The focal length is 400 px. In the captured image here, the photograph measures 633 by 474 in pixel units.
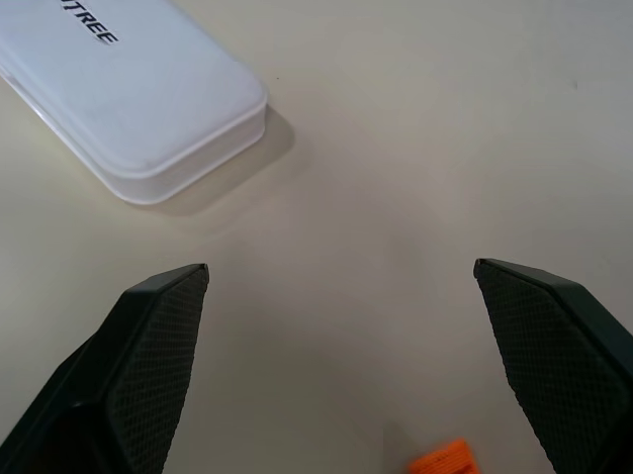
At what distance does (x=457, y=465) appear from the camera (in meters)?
0.124

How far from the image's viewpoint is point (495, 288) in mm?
93

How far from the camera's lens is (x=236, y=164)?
0.194 meters

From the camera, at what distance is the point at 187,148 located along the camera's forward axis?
6.18 inches

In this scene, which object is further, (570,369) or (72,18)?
(72,18)

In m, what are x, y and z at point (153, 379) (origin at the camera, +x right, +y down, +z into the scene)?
(-0.028, 0.024, 0.067)

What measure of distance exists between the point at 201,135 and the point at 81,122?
4.4cm

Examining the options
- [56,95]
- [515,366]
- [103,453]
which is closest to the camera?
[103,453]

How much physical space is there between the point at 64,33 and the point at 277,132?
3.99 inches

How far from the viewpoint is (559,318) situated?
68 mm

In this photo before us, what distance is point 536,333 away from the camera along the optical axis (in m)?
0.075

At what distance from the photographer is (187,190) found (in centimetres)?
18.2

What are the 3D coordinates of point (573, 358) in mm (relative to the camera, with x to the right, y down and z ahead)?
(42, 20, 65)

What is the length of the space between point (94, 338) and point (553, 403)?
7.9cm

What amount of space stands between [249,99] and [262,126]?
0.061 feet

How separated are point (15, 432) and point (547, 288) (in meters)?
0.087

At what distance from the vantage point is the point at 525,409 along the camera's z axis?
79 millimetres

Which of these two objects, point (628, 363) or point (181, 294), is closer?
point (628, 363)

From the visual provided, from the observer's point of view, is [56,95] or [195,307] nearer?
[195,307]

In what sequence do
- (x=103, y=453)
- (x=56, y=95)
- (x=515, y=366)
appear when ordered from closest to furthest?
(x=103, y=453) < (x=515, y=366) < (x=56, y=95)

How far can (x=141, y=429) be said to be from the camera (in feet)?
0.203

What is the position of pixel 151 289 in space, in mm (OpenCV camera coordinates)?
(-31, 10, 74)
